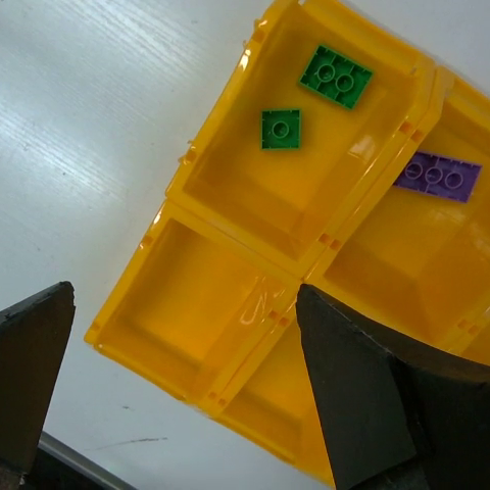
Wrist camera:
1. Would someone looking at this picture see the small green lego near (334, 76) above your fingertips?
yes
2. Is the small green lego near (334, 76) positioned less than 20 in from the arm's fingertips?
yes
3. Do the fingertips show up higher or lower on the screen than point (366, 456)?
higher
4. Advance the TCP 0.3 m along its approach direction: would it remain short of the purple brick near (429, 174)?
no
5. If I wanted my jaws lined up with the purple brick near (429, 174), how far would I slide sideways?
7.4 in to the right
